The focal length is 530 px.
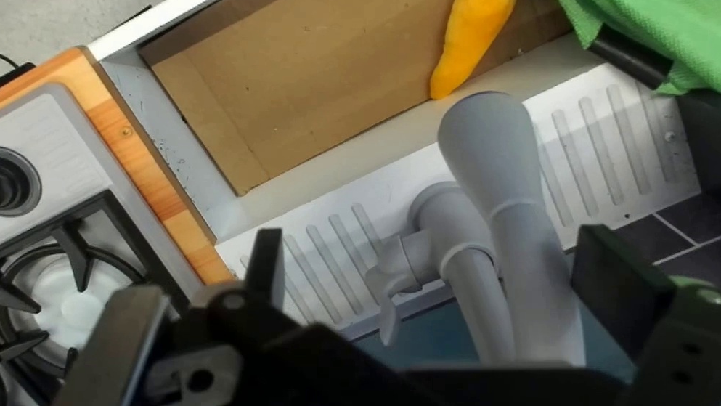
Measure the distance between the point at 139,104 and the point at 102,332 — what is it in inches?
11.99

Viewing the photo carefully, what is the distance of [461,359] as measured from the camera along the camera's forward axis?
302 mm

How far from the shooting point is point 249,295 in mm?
115

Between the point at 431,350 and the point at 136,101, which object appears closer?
the point at 431,350

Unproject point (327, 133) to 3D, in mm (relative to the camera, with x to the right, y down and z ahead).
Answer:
(-28, -60, 453)

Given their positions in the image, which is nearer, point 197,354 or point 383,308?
point 197,354

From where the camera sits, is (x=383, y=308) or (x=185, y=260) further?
(x=185, y=260)

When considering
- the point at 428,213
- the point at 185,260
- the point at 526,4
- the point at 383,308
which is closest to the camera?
the point at 383,308

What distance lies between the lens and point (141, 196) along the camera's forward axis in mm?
361

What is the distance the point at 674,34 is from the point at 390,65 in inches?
7.78

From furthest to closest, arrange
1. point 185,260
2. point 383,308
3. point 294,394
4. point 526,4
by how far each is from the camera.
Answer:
point 526,4 → point 185,260 → point 383,308 → point 294,394

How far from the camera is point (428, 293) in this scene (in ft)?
1.129

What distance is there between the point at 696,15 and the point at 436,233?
206mm

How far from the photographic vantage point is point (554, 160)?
0.369 m

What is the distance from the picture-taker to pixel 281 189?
42.8 centimetres

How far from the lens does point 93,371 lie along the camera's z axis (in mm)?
90

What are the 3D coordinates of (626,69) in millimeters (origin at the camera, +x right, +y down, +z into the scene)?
(165, -83, 336)

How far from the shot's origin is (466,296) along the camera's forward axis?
0.277 meters

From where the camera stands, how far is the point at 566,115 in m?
0.357

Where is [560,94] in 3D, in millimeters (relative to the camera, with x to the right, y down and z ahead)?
(130, -71, 352)

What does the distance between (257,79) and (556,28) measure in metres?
0.244

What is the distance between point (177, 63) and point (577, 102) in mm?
295

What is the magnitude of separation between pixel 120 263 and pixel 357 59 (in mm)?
234
